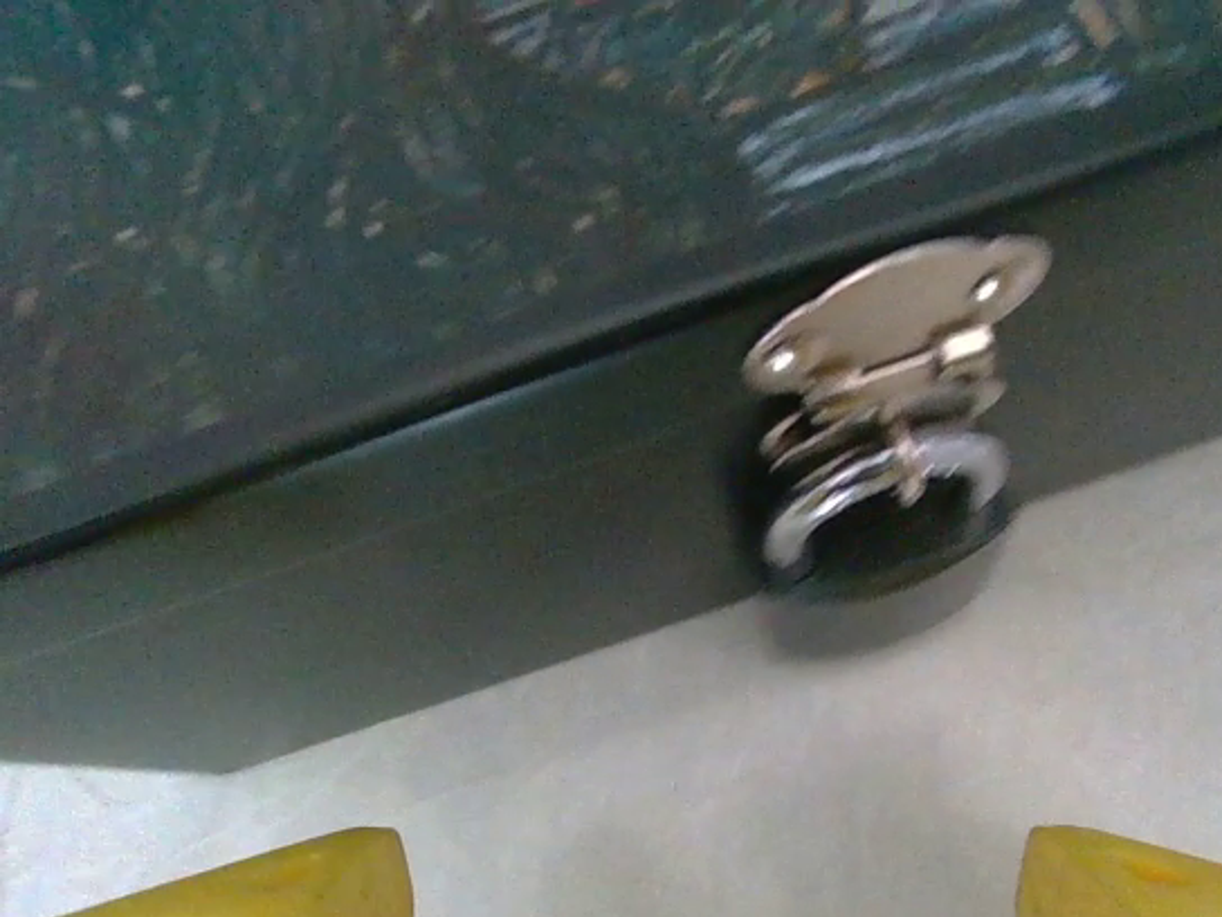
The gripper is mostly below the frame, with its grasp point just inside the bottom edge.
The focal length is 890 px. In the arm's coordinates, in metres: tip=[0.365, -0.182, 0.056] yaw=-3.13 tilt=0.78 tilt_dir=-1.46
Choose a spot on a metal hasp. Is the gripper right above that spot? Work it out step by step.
Metal hasp: at (899, 338)
Where the gripper would land: (737, 865)
Gap right in the picture ~ 0.018 m
Gap up in the picture ~ 0.040 m
Picture right, in the arm's axes = (cos(yaw), sin(yaw)) = (cos(-3.13), sin(-3.13)) = (-1.000, -0.012)
Picture up, in the arm's axes = (-sin(yaw), cos(yaw)) = (0.012, -1.000)
Move = gap right * picture right + gap up * picture up = 0.018 * (-1.000, -0.012) + 0.040 * (0.012, -1.000) = (-0.018, -0.040) m
Target = tip + move = (0.365, -0.182) + (-0.018, -0.040) = (0.347, -0.222) m
Distance to move = sqrt((-0.018)**2 + (-0.040)**2) = 0.044 m
Lined up (within 0.02 m)? 0.044 >= 0.02, so no
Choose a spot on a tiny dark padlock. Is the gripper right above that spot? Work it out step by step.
Tiny dark padlock: at (888, 513)
Where the gripper would land: (737, 865)
Gap right in the picture ~ 0.019 m
Gap up in the picture ~ 0.035 m
Picture right, in the arm's axes = (cos(yaw), sin(yaw)) = (cos(-3.13), sin(-3.13)) = (-1.000, -0.012)
Picture up, in the arm's axes = (-sin(yaw), cos(yaw)) = (0.012, -1.000)
Move = gap right * picture right + gap up * picture up = 0.019 * (-1.000, -0.012) + 0.035 * (0.012, -1.000) = (-0.019, -0.035) m
Target = tip + move = (0.365, -0.182) + (-0.019, -0.035) = (0.346, -0.217) m
Distance to move = sqrt((-0.019)**2 + (-0.035)**2) = 0.040 m
Lined up (within 0.02 m)? 0.040 >= 0.02, so no
